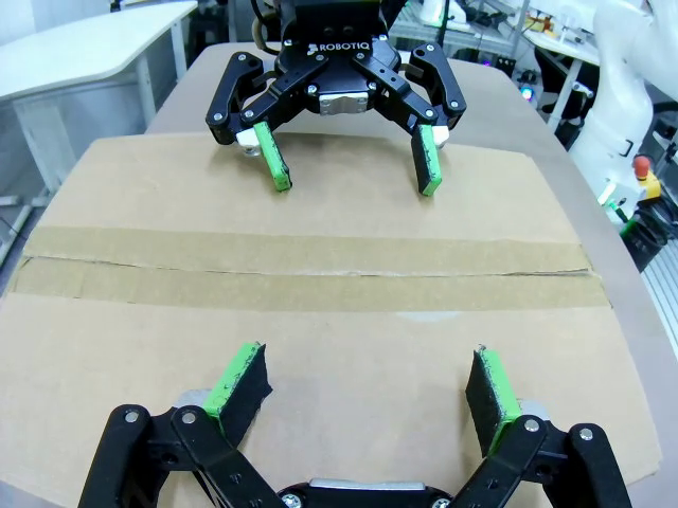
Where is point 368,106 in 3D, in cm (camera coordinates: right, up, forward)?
(1.8, 9.6, 22.7)

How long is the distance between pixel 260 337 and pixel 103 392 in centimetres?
7.4

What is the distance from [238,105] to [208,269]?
0.108 meters

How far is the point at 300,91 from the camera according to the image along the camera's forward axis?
21.5 centimetres

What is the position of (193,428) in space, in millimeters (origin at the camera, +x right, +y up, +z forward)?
(-37, -42, 86)

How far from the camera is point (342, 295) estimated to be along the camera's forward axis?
0.177m

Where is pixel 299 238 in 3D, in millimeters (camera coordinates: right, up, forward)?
(-21, 11, 198)

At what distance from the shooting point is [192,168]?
230 mm

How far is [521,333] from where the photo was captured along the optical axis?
16.7 centimetres

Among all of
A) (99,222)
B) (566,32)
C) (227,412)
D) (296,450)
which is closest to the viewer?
(227,412)

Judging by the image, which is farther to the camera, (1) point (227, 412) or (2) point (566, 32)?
(2) point (566, 32)

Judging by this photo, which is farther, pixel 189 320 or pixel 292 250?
pixel 292 250

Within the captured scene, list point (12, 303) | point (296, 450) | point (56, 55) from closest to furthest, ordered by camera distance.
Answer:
1. point (296, 450)
2. point (12, 303)
3. point (56, 55)

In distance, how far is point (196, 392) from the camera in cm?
10.9

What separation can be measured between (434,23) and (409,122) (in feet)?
4.597

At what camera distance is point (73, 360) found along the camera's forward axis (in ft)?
0.459

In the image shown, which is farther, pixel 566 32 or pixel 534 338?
pixel 566 32

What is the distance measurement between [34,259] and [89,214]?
0.045 metres

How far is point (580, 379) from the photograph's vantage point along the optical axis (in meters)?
0.151

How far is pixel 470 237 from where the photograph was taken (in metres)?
0.206

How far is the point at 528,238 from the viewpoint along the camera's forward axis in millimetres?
209

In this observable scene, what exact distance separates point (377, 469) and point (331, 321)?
67mm

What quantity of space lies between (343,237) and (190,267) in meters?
0.080
